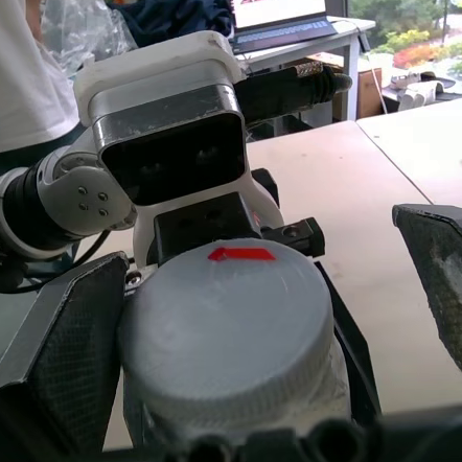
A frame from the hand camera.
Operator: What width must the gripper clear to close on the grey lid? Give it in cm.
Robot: Edge to edge, the grey lid spans 5 centimetres.
